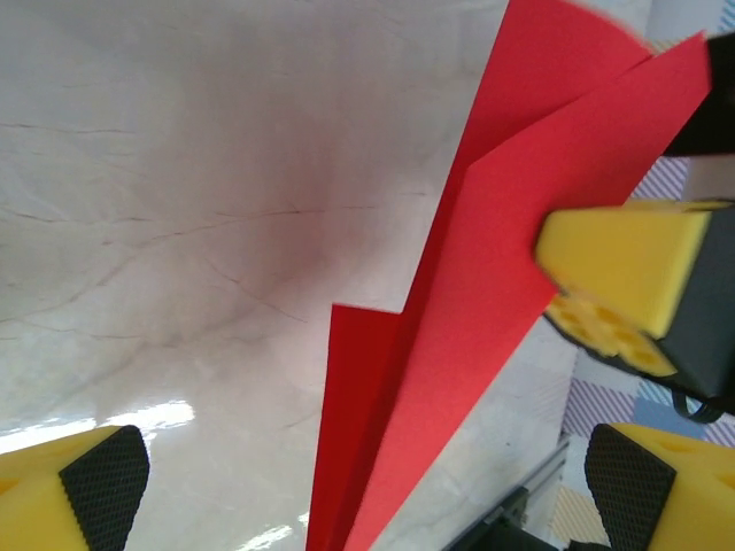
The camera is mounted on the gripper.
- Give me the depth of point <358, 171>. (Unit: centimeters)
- It's 21.4 cm away.
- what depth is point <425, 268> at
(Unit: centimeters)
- 11.5 cm.
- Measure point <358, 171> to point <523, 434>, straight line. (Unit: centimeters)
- Best guess: 41.7 cm.
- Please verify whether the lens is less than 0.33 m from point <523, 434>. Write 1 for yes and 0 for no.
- 0
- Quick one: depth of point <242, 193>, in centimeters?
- Close to 16.7 cm.
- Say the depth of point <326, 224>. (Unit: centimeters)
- About 20.4 cm from the camera.
